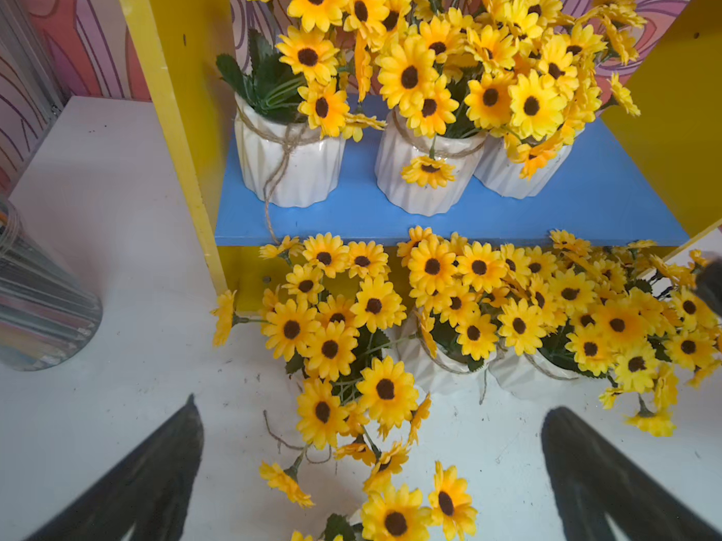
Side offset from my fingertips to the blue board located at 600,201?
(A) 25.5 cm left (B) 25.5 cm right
B
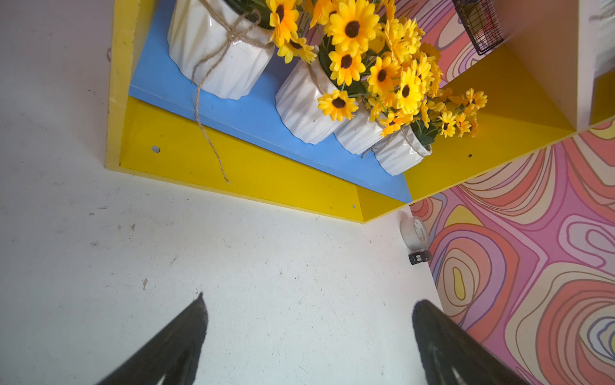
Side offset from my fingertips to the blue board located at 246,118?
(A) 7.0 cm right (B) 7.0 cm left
B
